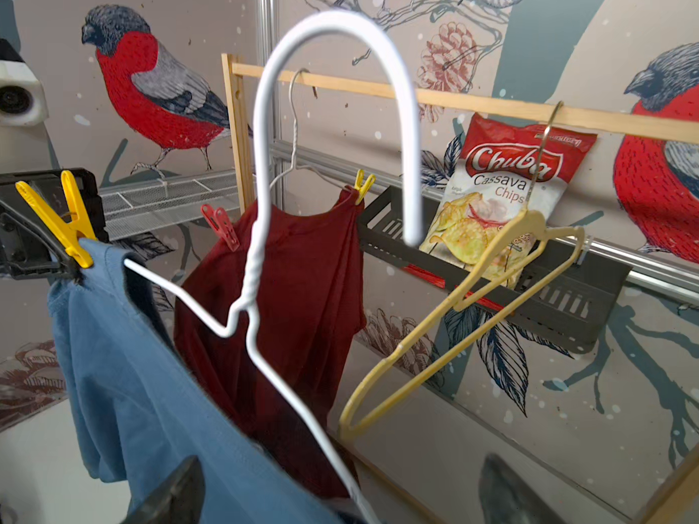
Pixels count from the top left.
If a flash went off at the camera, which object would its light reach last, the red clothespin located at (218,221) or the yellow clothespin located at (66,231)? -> The red clothespin.
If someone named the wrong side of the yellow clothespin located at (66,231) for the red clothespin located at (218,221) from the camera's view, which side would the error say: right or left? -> Left.
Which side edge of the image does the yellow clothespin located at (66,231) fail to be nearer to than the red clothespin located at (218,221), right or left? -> Right.
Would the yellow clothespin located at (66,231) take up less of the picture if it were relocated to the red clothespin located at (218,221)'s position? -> Yes.
